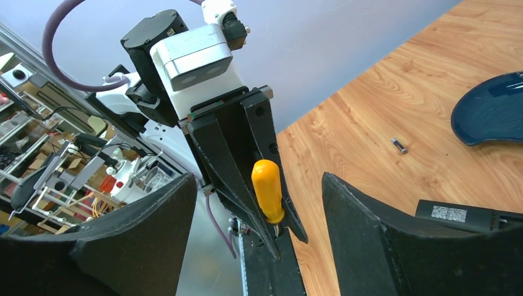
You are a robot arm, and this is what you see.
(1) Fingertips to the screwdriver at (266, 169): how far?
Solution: 0.5 inches
